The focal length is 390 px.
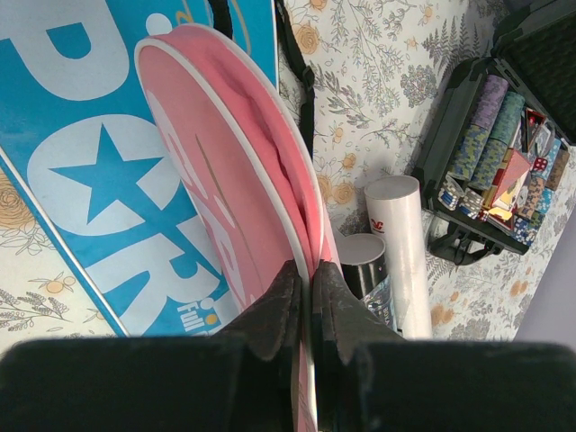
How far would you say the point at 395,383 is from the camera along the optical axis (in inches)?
1.18

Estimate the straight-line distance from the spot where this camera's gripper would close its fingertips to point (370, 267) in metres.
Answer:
0.30

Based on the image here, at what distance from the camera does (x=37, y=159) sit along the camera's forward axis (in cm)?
28.1

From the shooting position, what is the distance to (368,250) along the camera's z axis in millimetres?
451

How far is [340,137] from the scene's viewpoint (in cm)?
44.3

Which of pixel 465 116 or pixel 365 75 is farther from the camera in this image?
pixel 465 116

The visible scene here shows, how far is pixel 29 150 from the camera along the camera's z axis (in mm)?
278

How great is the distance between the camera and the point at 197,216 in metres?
0.35

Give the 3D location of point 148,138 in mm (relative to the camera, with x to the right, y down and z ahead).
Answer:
(-108, -61, 312)

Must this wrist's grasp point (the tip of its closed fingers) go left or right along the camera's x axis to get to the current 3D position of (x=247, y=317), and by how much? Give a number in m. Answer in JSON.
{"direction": "left", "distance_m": 0.019}

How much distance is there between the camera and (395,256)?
47.1 cm

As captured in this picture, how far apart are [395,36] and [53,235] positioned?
15.88 inches

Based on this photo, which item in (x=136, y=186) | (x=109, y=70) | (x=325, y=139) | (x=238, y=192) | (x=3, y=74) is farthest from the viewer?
(x=325, y=139)

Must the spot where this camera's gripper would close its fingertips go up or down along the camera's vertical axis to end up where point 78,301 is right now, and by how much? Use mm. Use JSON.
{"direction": "down", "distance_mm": 54}

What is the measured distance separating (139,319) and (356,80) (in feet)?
1.09

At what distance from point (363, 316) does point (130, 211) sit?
277mm

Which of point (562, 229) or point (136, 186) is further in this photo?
point (562, 229)

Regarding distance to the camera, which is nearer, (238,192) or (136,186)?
(238,192)

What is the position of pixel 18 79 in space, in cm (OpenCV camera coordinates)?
(-17.4, -8.8, 26.4)

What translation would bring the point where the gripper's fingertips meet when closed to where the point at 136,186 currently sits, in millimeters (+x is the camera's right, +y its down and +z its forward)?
(-130, -44, 170)

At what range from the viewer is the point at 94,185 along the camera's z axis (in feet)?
0.99

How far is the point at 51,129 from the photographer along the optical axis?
0.915 feet

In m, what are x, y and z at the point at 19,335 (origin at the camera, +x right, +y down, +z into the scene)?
(-0.216, 0.096, 0.327)

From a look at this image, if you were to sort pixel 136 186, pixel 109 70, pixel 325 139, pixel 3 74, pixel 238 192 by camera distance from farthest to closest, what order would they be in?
pixel 325 139 → pixel 136 186 → pixel 109 70 → pixel 3 74 → pixel 238 192

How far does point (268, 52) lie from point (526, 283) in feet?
2.58

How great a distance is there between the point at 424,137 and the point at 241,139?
45.0 centimetres

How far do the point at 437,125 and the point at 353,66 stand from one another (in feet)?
0.51
